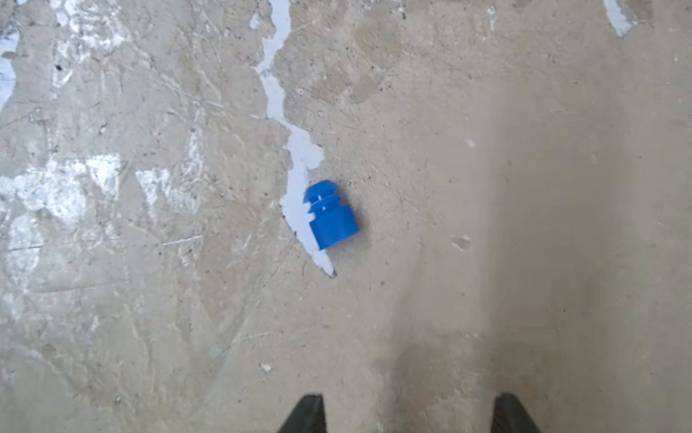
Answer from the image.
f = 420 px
From the viewpoint of this photo, point 460,219 is 0.17 m away.
Measured in 3D, the distance from point 5,32 to point 99,356 is 0.10 m.
The distance from the camera to point 269,200 is 0.16 m.
